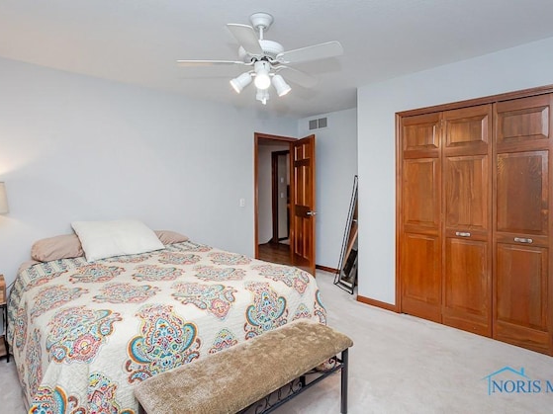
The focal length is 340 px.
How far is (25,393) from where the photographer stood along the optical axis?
196 centimetres

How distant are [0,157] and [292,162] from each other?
139 inches

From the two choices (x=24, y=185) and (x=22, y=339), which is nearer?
(x=22, y=339)

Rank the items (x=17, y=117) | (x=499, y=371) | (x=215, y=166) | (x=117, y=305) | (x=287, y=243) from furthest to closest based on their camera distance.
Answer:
(x=287, y=243), (x=215, y=166), (x=17, y=117), (x=499, y=371), (x=117, y=305)

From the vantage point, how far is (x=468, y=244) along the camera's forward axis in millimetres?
2942

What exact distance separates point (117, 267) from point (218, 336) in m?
1.18

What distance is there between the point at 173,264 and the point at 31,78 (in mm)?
2081

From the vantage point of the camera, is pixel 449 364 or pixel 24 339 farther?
pixel 449 364

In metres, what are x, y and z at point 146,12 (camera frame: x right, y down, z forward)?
(-0.80, -1.21, 2.09)

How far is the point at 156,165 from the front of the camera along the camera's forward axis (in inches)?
146

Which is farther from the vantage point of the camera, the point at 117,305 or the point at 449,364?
the point at 449,364

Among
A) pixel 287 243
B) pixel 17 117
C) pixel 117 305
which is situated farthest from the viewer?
pixel 287 243

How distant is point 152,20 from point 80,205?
1.90 metres

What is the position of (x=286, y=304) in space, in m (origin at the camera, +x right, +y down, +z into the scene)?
(0.06, 0.63, 2.17)

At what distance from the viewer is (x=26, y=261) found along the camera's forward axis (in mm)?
2915

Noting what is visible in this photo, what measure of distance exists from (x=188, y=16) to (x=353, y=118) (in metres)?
2.99

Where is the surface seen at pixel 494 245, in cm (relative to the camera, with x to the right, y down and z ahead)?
(179, 32, 279)

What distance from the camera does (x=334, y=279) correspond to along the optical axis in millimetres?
4697

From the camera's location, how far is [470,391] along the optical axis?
84.0 inches

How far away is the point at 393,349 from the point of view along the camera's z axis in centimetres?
270

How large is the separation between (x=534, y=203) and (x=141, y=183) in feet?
11.7

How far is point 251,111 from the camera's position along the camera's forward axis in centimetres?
460

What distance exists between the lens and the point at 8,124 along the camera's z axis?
2.83 m
